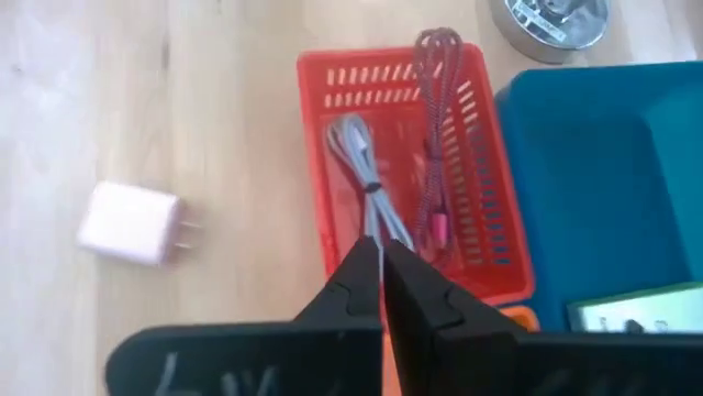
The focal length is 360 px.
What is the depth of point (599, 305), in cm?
24.6
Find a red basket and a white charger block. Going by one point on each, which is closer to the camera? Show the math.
Red basket: pixel (359, 81), depth ≈ 22.4 cm
White charger block: pixel (130, 220), depth ≈ 19.9 cm
Comparison: 19.9 < 22.4
Closer to the camera: white charger block
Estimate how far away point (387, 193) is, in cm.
25.0
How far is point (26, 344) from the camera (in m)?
0.202
